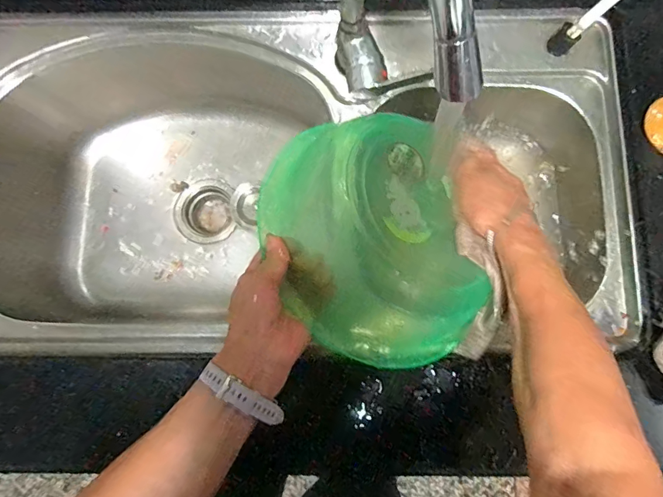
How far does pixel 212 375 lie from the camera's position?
0.366 meters

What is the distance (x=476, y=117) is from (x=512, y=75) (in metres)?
0.093

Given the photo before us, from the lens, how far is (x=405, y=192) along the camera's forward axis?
40.3 cm

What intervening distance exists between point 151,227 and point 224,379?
460mm

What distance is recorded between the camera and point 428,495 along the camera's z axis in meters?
1.186

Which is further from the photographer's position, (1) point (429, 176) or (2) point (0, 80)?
(2) point (0, 80)

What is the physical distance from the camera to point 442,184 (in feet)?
1.415

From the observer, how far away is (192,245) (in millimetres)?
735

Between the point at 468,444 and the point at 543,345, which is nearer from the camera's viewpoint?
the point at 543,345

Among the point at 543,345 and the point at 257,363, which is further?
the point at 257,363

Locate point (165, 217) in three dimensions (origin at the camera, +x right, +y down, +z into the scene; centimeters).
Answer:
(-27.7, -5.4, 74.0)

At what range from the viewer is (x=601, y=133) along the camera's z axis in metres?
0.515

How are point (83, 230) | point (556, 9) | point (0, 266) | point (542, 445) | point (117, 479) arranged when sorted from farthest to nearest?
point (83, 230), point (0, 266), point (556, 9), point (117, 479), point (542, 445)

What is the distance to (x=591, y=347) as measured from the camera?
29.6 centimetres

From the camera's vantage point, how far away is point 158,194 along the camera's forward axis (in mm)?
746

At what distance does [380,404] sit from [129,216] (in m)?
0.524

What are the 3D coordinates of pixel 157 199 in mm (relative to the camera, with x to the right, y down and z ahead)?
(-293, -86, 744)

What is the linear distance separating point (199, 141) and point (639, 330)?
69.7 cm

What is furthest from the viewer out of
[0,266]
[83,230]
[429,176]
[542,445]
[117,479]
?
[83,230]

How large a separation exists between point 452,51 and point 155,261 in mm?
613

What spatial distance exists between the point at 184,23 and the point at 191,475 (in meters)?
0.538

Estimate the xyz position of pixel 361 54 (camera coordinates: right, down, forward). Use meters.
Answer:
(0.035, -0.221, 0.477)

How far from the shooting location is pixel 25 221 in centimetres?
68.5
